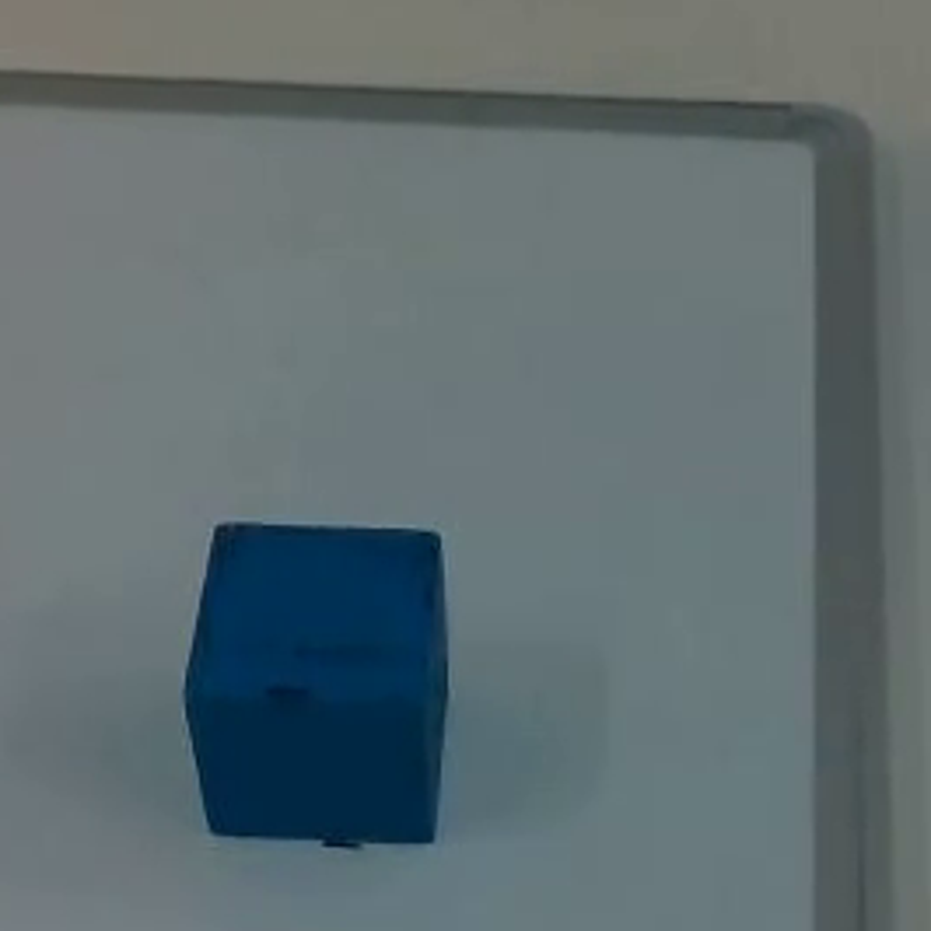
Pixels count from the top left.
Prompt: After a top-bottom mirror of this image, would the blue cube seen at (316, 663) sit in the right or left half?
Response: Left

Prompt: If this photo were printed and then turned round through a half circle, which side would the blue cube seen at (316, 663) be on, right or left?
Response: Right

